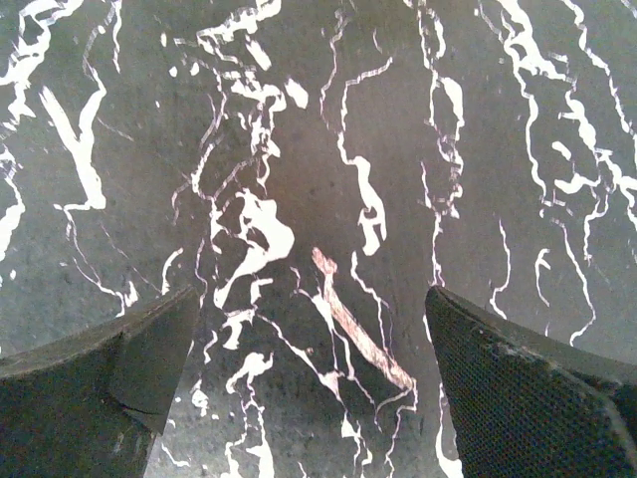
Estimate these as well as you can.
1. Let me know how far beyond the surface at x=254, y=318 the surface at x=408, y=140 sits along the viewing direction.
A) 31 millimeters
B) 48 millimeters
A) 31 millimeters
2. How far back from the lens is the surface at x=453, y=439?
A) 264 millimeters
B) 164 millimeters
B) 164 millimeters
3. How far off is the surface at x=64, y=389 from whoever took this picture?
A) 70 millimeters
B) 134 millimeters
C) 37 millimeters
A) 70 millimeters
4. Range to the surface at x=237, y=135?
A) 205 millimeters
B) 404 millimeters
A) 205 millimeters
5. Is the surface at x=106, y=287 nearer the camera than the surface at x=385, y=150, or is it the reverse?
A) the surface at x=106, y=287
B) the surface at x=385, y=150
A) the surface at x=106, y=287
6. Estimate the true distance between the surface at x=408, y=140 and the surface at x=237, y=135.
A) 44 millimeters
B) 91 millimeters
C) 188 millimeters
B) 91 millimeters
